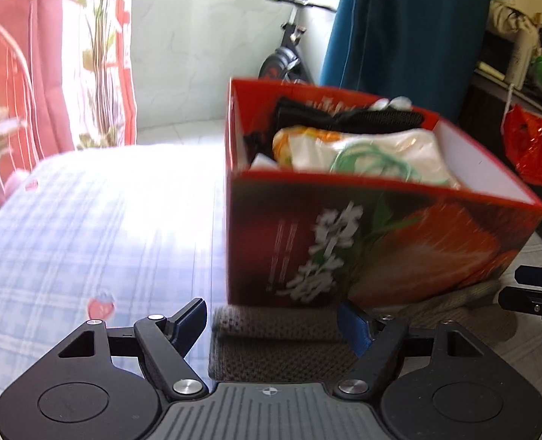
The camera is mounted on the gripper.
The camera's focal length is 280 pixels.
Operator: distance camera point x=320, y=224
Report lengths in cm. Reply in plain English.
Robot: Around 15.6cm.
Operator: Along the viewing direction, how far away is the point near x=351, y=247 in cm? Reply in plain English.
Robot: About 17.1cm from the camera.
Operator: In terms of depth, which comes first from the camera: point x=462, y=49 or point x=135, y=49? Reply in plain English.
Robot: Point x=462, y=49 is the nearer one.
Operator: The checked tablecloth near x=87, y=228 or the olive knitted cloth near x=276, y=344, which one's closer? Reply in plain English.
Robot: the olive knitted cloth
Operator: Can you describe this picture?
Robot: A dark red box with a floral design and plastic packets inside stands on a pale checked tablecloth, with a folded ribbed cloth in front of it and a black gripper in the foreground.
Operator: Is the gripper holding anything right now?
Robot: Nothing that I can see
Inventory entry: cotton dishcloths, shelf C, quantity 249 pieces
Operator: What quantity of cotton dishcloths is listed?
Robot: 249 pieces
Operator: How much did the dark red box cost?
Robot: I can't tell the box's price from a photo.
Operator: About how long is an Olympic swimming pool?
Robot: An Olympic swimming pool is 50 metres long.
